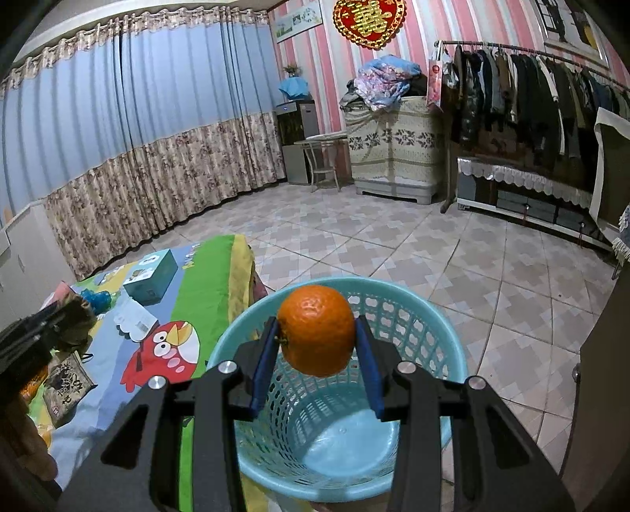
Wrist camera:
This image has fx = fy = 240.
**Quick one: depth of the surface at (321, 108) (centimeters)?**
245.5 centimeters.

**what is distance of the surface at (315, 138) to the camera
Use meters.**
2.105 meters.

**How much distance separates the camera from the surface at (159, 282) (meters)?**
0.356 meters.

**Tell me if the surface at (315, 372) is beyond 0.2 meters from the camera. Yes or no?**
No.

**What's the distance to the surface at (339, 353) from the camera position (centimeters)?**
10.7 centimeters.

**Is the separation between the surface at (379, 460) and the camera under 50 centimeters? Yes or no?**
Yes.

